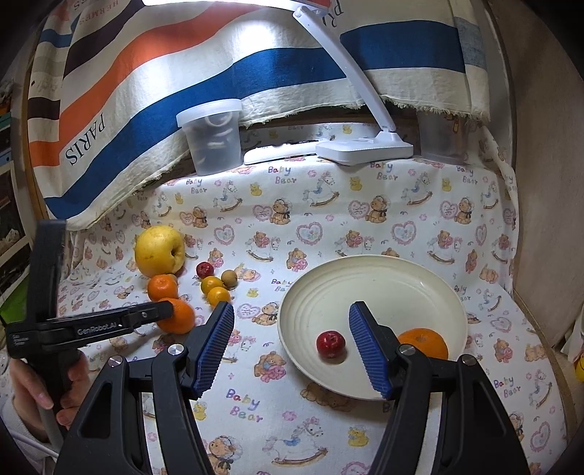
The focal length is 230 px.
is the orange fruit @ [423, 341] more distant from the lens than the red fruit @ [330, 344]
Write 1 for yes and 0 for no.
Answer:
0
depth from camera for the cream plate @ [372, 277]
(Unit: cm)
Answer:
It's roughly 27.0 centimeters from the lens.
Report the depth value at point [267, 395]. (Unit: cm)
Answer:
Roughly 16.1 centimeters.
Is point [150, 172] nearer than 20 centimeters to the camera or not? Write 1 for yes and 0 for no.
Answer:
0
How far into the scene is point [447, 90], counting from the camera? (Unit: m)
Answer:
The camera is 0.156 meters from point [447, 90].
